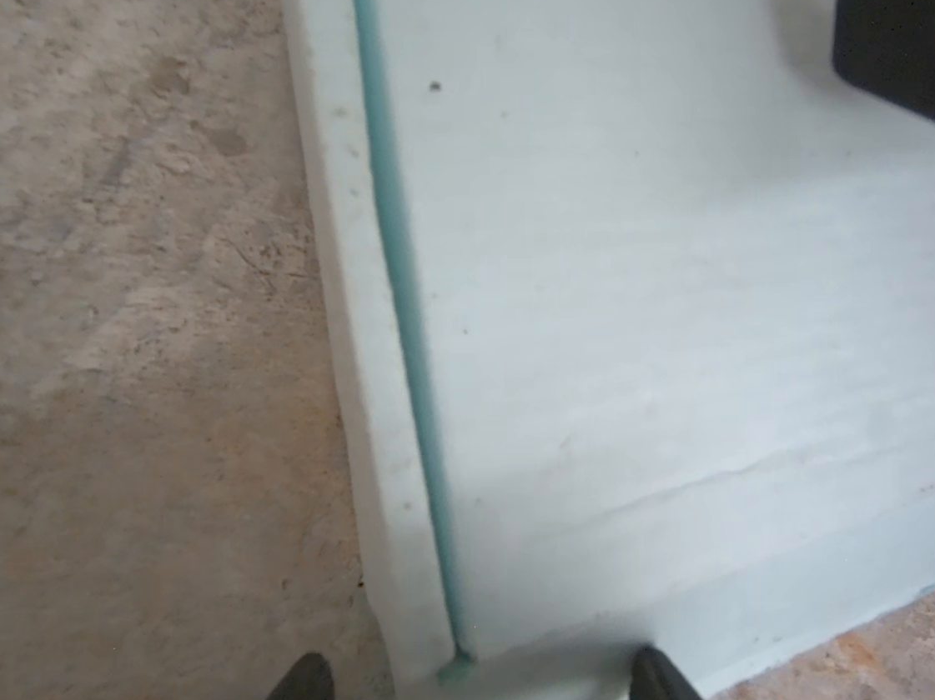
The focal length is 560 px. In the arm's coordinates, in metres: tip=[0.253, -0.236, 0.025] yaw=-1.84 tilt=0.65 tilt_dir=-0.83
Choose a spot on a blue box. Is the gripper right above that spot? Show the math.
Blue box: at (660, 262)
Going straight down, the gripper lands at: (475, 684)
Gap right in the image ≈ 0.021 m
Gap up in the image ≈ 0.063 m
Image right, in the arm's axes = (cos(yaw), sin(yaw)) = (cos(-1.84), sin(-1.84)) = (-0.266, -0.964)
Image up, in the arm's axes = (-sin(yaw), cos(yaw)) = (0.964, -0.266)
Move = gap right * image right + gap up * image up = 0.021 * (-0.266, -0.964) + 0.063 * (0.964, -0.266) = (0.055, -0.037) m
New position = tip + move = (0.253, -0.236) + (0.055, -0.037) = (0.308, -0.273) m
Distance to move = sqrt(0.055^2 + (-0.037)^2) = 0.066 m
Lined up (within 0.02 m)? 0.066 >= 0.02, so no
